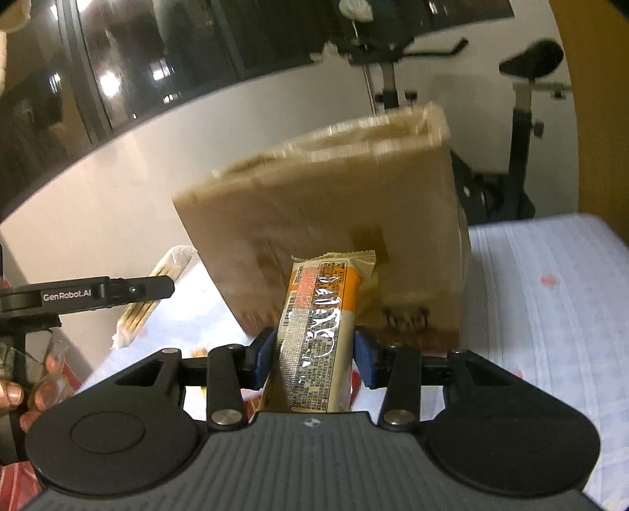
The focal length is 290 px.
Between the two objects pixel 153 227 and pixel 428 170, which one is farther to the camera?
pixel 153 227

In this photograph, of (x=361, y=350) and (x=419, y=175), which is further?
(x=419, y=175)

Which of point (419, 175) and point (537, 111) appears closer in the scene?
point (419, 175)

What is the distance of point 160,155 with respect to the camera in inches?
40.83

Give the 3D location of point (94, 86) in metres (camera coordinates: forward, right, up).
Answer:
(0.893, -1.011, 0.808)

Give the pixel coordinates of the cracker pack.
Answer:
(137,316)

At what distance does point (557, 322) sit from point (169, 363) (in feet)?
1.146

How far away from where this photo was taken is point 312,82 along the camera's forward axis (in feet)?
4.166

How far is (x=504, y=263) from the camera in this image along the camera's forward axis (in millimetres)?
349

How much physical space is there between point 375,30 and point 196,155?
120.9 cm

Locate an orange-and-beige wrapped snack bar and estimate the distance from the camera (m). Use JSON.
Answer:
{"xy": [326, 310], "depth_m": 0.140}

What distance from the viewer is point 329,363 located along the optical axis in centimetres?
12.0

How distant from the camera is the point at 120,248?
1047 mm

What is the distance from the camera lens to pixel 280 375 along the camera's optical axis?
0.394 feet

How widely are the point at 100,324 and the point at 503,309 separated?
1.394 metres

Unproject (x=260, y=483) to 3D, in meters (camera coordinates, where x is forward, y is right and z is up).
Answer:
(0.038, -0.009, -0.038)

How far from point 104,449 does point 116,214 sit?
1.259 metres

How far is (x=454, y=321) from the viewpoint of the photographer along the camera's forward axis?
0.247 m

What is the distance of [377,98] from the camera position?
1.110 meters
